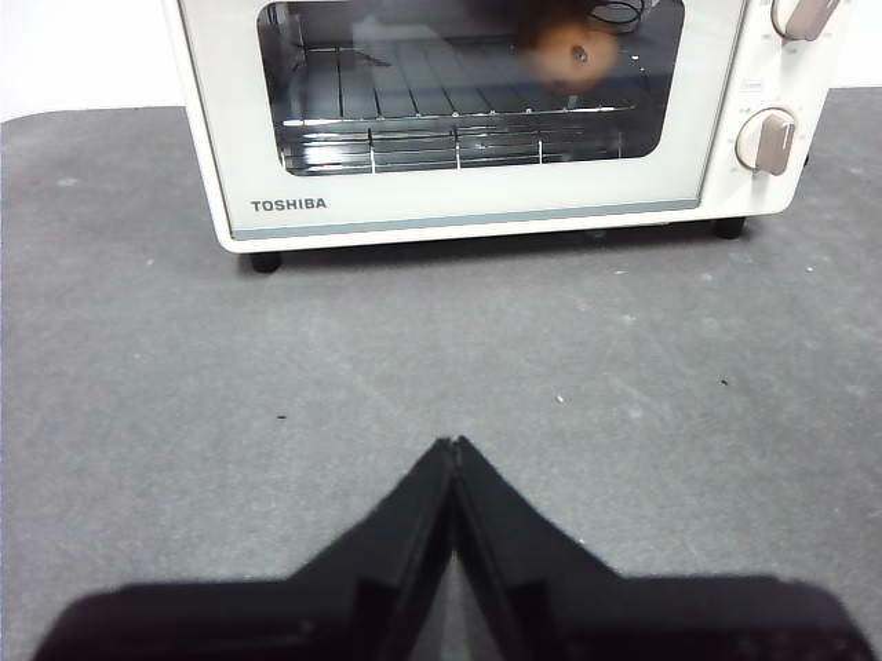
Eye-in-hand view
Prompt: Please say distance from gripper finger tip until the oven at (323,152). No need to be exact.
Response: 27 cm

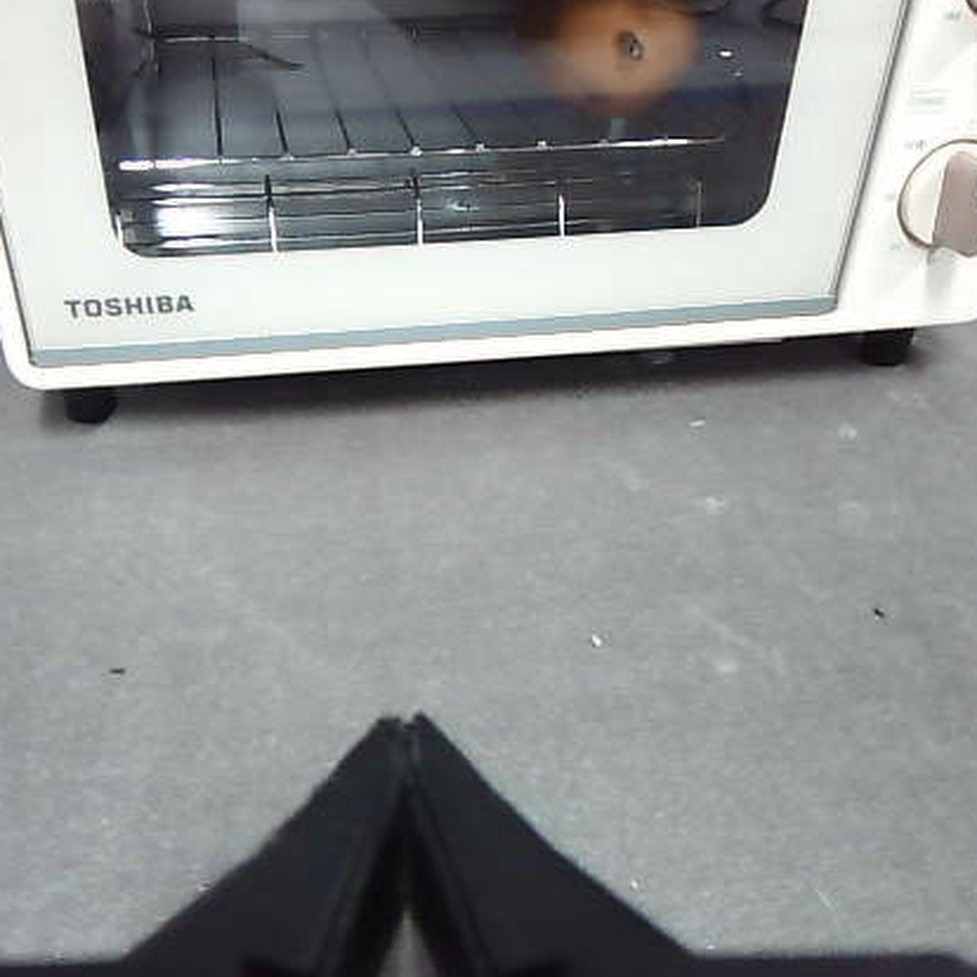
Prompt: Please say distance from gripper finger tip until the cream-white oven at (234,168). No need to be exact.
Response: 27 cm

